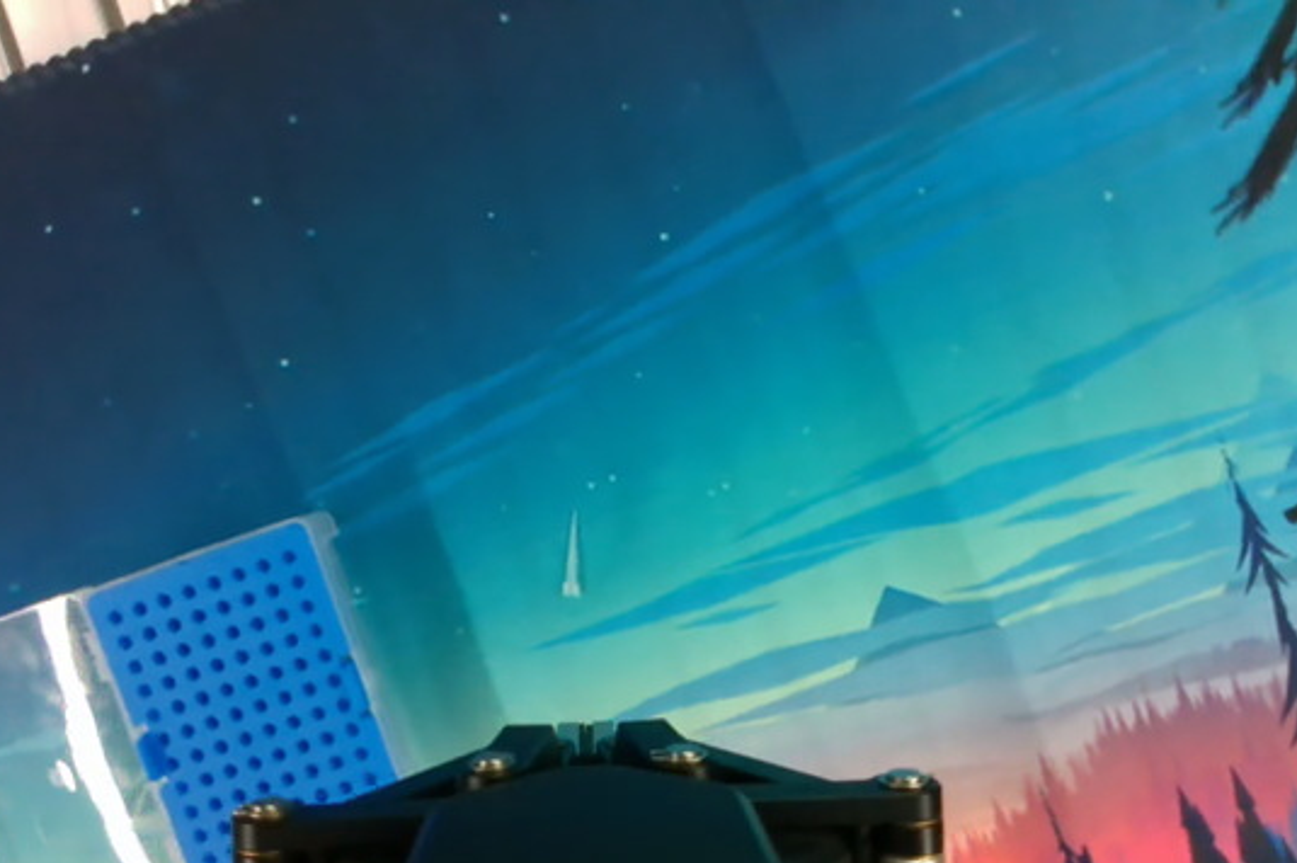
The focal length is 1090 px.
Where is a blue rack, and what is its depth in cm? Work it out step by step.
Position in the image: (219, 631)
Edges: (141, 736), (353, 658)
Size in the image = √((353 − 141)² + (736 − 658)²) = 226 px
Physical size ≈ 7.9 cm
Depth = focal length × physical size ÷ size in the image = 1090 × 7.9 ÷ 226 = 38.1 cm
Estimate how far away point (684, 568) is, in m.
0.406
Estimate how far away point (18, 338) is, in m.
0.404
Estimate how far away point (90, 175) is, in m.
0.401
